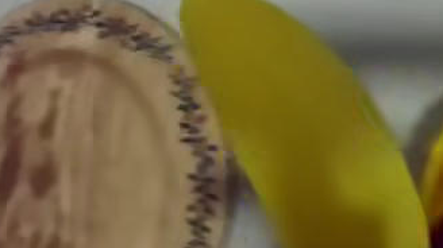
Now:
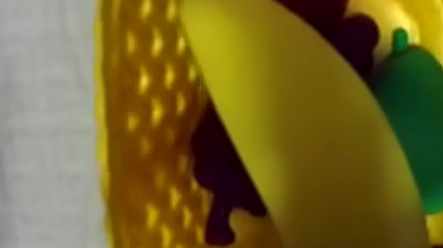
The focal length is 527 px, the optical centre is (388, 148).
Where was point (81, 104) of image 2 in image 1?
hidden
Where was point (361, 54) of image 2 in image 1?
out of view
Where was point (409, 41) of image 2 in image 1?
out of view
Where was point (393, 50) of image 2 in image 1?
out of view
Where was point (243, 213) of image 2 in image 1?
out of view
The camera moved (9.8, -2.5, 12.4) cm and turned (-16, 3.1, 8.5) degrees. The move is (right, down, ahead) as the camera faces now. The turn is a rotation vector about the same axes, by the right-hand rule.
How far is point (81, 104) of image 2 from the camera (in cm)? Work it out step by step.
In image 1: hidden, so can't triangulate
Estimated depth ~ 25.4 cm
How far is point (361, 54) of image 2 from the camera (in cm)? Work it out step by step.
In image 1: out of view, so can't triangulate
Estimated depth ~ 24.9 cm
